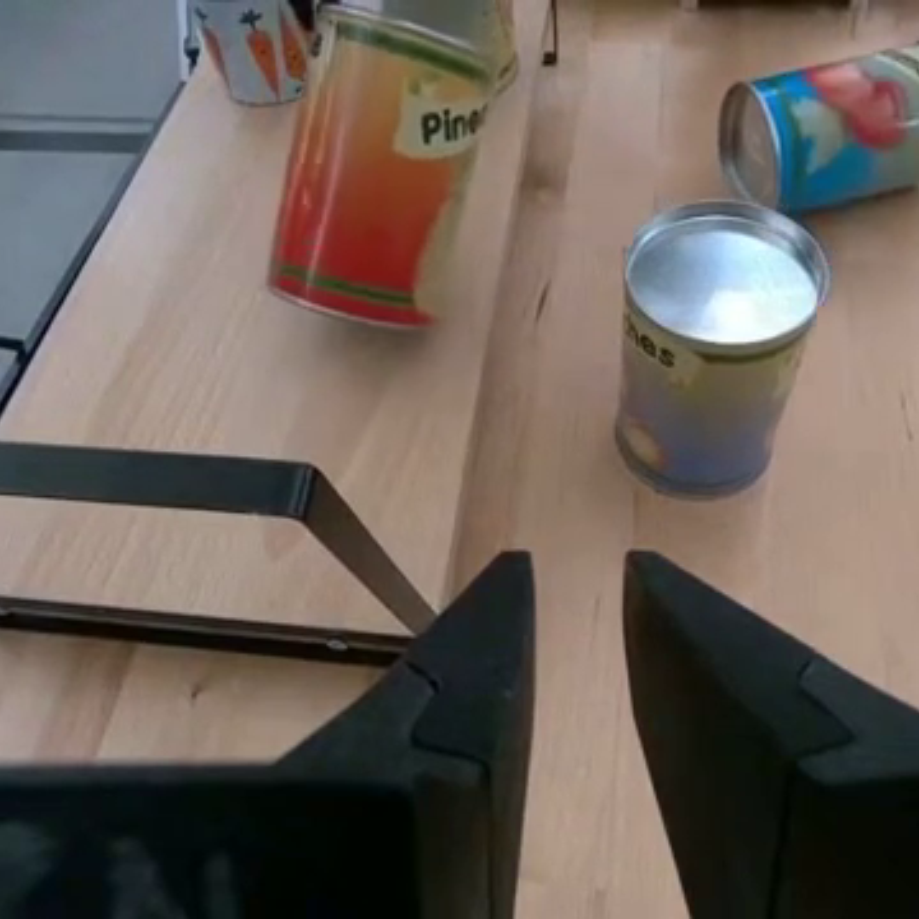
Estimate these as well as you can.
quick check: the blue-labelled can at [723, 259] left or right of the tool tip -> Right
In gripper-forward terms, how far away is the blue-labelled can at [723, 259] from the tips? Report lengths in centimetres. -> 19.4 centimetres
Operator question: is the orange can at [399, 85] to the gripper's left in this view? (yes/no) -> Yes
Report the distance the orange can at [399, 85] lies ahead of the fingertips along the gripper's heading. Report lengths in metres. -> 0.200 metres
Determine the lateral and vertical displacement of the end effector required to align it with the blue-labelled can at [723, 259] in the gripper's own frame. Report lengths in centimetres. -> Right: 6.3 centimetres; up: 2.1 centimetres
